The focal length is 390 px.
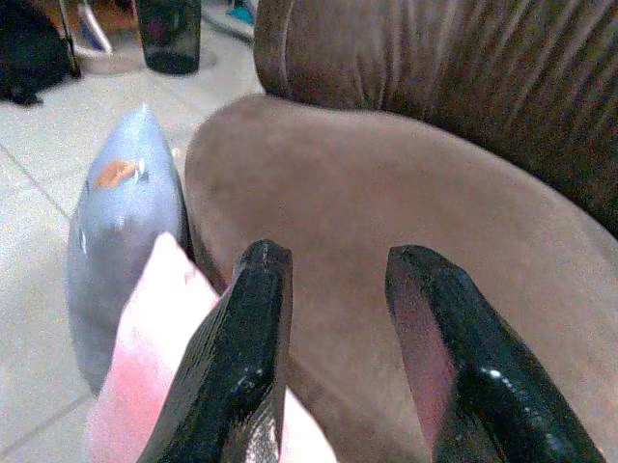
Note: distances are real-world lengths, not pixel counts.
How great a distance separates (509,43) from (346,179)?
0.373 meters

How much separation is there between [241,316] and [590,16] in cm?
70.5

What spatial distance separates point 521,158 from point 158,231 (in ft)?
1.849

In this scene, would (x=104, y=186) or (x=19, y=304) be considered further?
(x=19, y=304)

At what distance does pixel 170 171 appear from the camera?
497 millimetres

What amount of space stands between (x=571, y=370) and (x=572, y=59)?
0.451 meters

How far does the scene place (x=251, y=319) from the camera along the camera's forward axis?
65 mm

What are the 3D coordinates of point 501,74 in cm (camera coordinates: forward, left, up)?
(61.4, -29.9, 24.7)

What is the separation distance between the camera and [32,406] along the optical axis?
618mm

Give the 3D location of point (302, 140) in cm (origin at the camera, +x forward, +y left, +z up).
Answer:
(52.5, 1.2, 12.1)

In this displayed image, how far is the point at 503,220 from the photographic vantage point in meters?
0.488

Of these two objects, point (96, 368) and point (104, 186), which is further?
point (96, 368)

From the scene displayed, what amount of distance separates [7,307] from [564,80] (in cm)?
101.0

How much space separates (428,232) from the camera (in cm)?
43.2

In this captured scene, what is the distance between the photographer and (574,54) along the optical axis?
0.562 meters

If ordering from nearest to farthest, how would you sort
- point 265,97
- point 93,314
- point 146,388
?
point 146,388 → point 93,314 → point 265,97

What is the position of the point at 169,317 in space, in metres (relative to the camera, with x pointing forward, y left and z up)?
(0.368, 0.134, -0.082)

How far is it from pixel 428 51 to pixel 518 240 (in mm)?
361

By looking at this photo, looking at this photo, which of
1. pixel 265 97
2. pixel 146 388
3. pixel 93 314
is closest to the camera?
pixel 146 388

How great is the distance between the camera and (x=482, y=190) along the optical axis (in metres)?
0.528

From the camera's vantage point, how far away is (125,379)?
1.272 ft

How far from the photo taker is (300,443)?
318mm

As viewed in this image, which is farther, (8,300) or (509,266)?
(8,300)
